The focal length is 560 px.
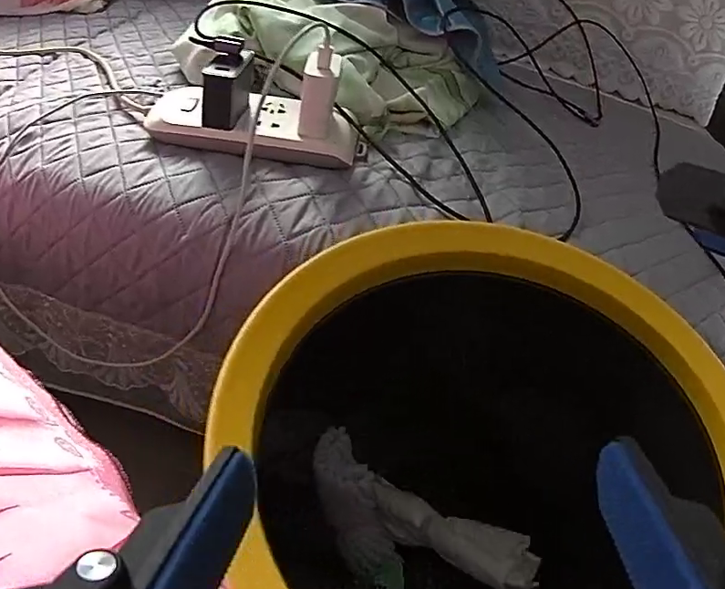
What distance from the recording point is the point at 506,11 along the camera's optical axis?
0.775 m

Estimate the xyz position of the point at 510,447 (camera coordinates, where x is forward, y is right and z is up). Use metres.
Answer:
(0.356, 0.097, -0.102)

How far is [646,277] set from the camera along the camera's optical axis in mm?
462

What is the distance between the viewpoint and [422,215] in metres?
0.463

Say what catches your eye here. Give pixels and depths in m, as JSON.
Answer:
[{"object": "crumpled white tissue", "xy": [427, 522], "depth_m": 0.343}]

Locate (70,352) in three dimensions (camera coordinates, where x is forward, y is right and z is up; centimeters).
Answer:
(52.1, -30.2, -5.7)

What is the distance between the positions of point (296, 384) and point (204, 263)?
207 mm

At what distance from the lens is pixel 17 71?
57.6 centimetres

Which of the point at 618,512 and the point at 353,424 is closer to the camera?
the point at 618,512

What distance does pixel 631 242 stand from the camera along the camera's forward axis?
0.497 metres

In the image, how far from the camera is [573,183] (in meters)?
0.530

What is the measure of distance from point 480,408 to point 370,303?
0.119m

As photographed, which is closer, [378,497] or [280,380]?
[280,380]

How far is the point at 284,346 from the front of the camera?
23.8 cm

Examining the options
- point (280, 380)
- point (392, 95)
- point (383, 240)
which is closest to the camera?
point (280, 380)

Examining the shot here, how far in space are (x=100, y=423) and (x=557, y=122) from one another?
0.668 meters

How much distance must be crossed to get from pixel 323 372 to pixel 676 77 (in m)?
0.823

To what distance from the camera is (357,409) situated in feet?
1.117
